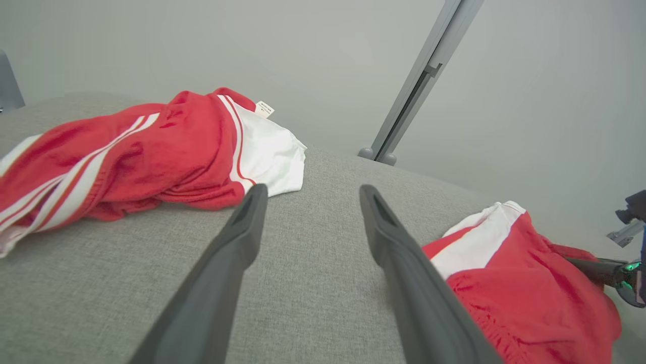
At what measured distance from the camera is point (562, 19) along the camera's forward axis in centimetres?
51.1

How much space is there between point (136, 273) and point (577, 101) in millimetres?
945

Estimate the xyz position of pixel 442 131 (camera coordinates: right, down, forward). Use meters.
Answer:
(0.334, -0.120, 0.687)

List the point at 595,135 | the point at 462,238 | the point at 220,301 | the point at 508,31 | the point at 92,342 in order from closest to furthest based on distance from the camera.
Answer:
the point at 220,301 < the point at 92,342 < the point at 462,238 < the point at 508,31 < the point at 595,135

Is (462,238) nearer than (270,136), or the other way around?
(462,238)

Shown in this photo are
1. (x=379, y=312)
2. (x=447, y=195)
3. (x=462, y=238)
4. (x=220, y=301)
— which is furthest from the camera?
(x=447, y=195)

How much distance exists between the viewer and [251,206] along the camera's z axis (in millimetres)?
90

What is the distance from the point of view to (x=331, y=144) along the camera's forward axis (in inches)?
28.07

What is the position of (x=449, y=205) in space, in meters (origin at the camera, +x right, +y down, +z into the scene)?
(0.188, 0.046, 0.363)

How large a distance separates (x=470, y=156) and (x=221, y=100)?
71.8 centimetres

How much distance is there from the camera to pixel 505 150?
712mm

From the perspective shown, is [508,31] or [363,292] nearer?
[363,292]

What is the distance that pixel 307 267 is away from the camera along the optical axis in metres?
0.212

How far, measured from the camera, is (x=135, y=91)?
63.0 cm

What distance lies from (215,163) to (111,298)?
12.1 centimetres

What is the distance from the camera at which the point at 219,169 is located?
224mm

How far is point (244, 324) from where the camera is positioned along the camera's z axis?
0.166 m

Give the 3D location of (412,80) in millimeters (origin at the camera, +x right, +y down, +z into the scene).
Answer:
(220, -231, 605)

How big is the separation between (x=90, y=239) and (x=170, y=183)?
2.72 inches

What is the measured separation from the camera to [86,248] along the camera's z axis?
0.173 m

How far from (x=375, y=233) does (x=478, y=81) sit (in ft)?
2.241

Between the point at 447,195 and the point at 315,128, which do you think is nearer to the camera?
the point at 447,195

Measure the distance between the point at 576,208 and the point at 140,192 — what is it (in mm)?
1219
